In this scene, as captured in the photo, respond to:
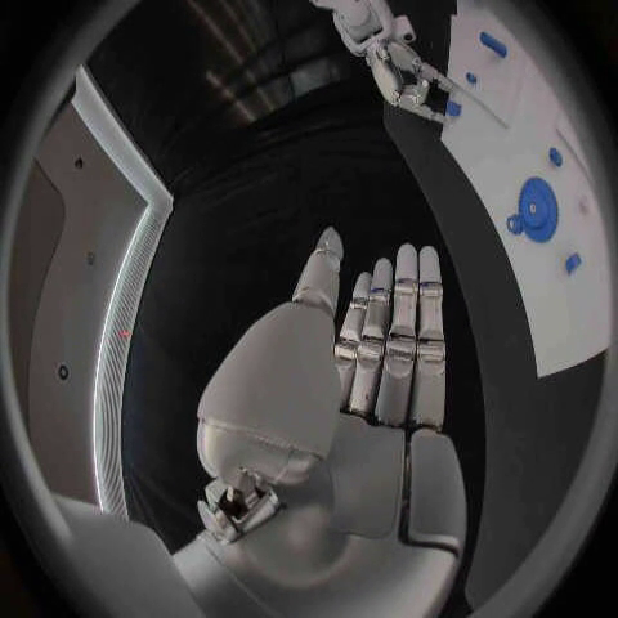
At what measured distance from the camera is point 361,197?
785 mm

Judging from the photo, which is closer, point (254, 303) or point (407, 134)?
point (407, 134)

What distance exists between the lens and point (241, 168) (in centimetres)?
117.1

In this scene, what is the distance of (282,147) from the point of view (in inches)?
44.53

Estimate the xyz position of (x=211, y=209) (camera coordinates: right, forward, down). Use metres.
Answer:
(-0.728, 1.077, -0.588)

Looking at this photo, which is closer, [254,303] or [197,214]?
[254,303]

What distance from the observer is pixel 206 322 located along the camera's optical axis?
2.511 ft

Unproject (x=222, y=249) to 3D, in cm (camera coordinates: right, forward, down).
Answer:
(-51.1, 90.3, -27.8)

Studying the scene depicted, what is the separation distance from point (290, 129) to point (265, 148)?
23.7cm

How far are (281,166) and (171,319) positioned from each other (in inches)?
41.05

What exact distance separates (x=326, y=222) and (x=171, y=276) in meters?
1.03

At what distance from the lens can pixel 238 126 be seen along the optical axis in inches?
39.94

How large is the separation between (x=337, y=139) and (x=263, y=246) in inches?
33.13

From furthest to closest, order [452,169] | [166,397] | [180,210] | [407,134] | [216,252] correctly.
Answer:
1. [180,210]
2. [216,252]
3. [166,397]
4. [407,134]
5. [452,169]

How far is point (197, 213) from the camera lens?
3.673 ft

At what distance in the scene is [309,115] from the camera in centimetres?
108.1

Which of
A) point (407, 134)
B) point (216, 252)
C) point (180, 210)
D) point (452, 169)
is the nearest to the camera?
point (452, 169)

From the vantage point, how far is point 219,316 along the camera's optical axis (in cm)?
76.0

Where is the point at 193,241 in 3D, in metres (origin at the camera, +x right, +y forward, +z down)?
(-0.805, 1.005, -0.375)

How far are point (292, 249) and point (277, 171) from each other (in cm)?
58.8

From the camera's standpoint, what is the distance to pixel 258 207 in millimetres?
944

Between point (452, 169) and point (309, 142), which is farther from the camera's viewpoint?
point (309, 142)

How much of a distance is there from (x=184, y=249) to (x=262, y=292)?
2.529 ft
